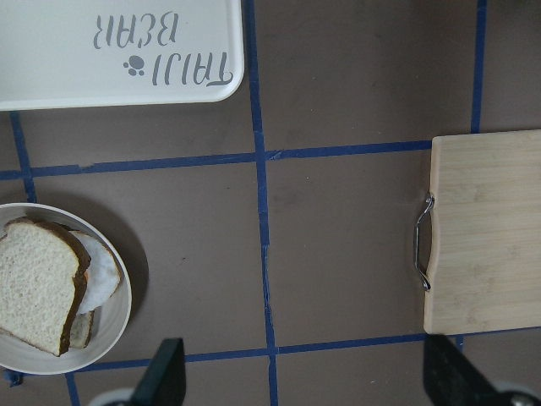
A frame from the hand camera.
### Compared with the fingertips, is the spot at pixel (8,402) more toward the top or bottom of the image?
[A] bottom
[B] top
[A] bottom

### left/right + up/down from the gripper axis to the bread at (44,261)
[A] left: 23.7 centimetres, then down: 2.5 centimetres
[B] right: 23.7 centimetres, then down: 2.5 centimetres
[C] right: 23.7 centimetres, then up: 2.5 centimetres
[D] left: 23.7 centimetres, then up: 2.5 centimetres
[A] left: 23.7 centimetres, then down: 2.5 centimetres

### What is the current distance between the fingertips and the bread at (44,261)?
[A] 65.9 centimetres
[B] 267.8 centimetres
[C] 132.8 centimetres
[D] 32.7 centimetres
[D] 32.7 centimetres

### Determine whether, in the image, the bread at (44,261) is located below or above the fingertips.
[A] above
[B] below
[A] above

